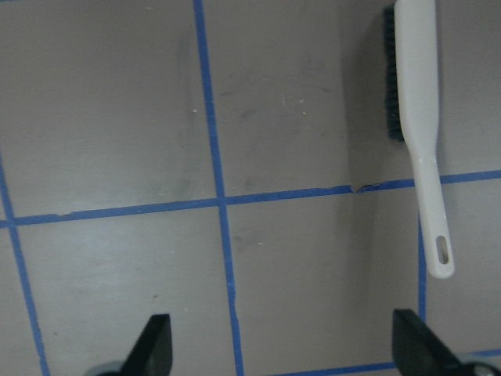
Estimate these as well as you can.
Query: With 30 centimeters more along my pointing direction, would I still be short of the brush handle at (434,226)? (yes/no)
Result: no
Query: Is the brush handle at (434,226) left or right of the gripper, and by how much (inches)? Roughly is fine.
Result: 6 inches to the right.
